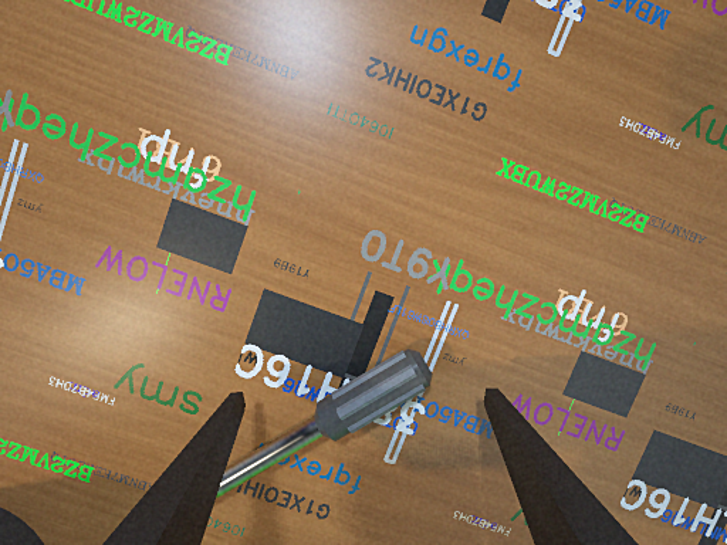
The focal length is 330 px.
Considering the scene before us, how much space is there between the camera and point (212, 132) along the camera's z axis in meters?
0.123

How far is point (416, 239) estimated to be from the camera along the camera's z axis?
129mm

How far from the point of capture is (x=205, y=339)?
0.427ft

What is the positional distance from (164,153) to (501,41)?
131 mm

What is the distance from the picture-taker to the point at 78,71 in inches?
4.72

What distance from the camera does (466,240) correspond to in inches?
5.11

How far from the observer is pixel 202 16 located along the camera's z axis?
120 mm

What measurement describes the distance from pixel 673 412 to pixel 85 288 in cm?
24.0

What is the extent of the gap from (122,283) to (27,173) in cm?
5.1

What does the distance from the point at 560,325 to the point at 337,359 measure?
0.296ft

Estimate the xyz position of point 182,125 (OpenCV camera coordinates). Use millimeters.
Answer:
(-66, -54, 123)

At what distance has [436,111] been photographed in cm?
12.5

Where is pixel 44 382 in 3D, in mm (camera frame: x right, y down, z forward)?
(-123, 43, 130)

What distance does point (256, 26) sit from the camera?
120 mm

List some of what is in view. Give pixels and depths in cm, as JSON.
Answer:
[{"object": "screwdriver", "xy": [340, 413], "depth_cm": 11.8}]
